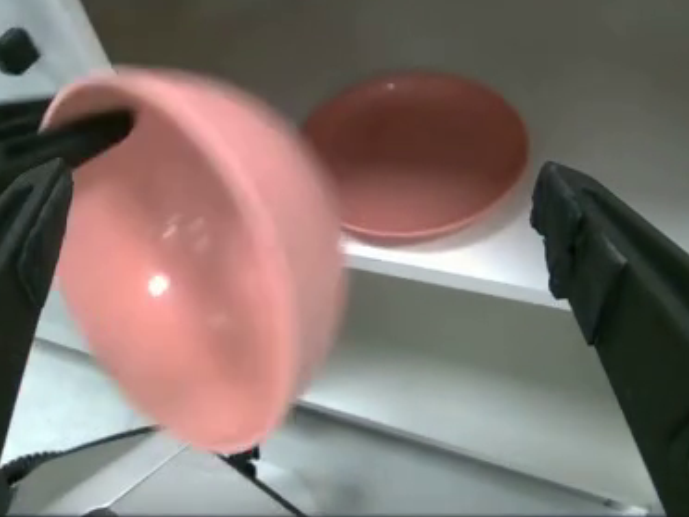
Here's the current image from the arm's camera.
(1) the depth at the pink plate located at x=417, y=138, in meters?
Solution: 0.417
(2) Before I do anything, I need to know how wide the pink plate located at x=417, y=138 is. Answer in meters.
Solution: 0.129
